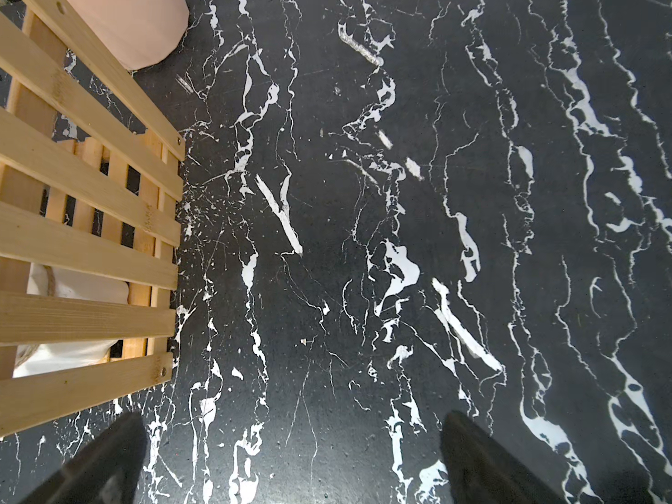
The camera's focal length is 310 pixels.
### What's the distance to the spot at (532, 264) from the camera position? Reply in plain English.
I'd say 25.3 centimeters.

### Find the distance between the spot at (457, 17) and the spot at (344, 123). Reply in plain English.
About 13.8 centimeters apart.

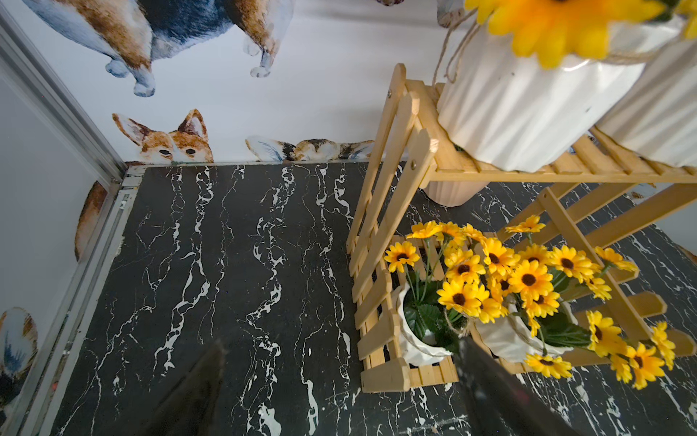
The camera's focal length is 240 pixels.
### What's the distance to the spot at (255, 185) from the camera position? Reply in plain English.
I'd say 48.1 centimeters.

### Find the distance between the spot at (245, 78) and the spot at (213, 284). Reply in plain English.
About 31.0 centimeters apart.

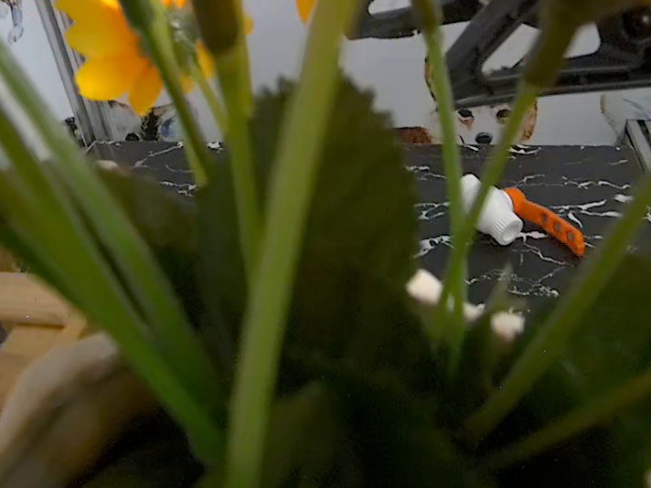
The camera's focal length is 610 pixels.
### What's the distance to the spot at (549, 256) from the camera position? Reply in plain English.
I'd say 60.7 centimeters.

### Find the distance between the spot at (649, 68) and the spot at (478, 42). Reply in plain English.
About 5.8 centimeters apart.

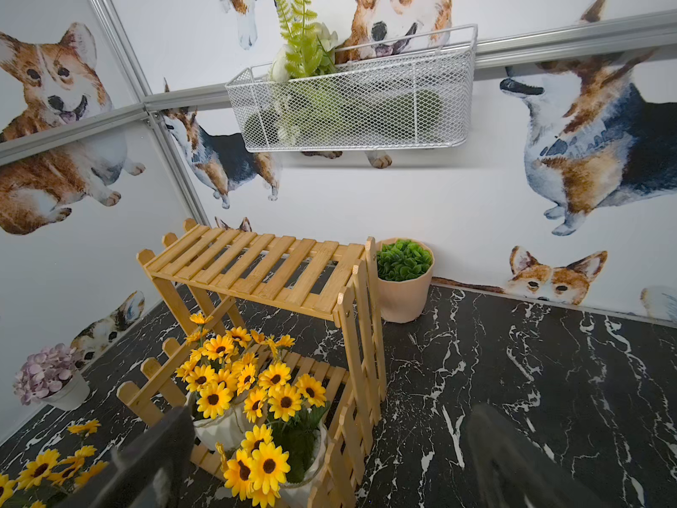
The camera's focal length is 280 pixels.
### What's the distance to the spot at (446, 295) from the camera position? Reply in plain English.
I'd say 62.7 centimeters.

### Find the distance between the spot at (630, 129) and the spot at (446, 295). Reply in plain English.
About 37.3 centimeters apart.

